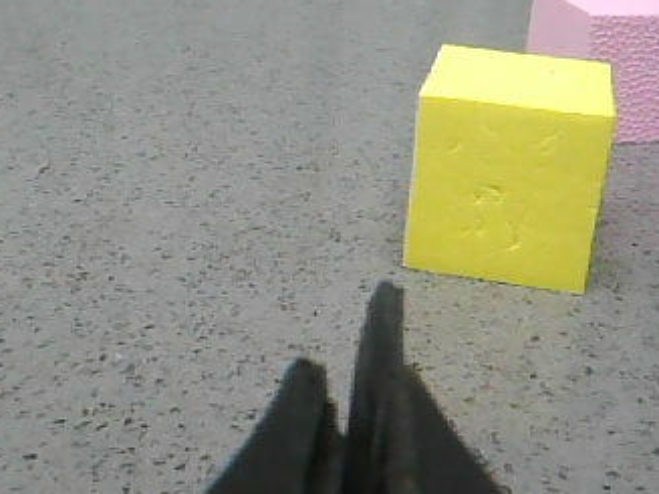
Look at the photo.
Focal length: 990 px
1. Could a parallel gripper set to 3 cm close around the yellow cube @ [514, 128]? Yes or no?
no
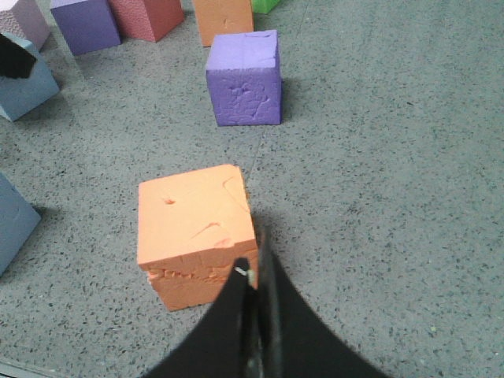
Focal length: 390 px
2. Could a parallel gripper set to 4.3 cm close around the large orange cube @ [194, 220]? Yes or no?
no
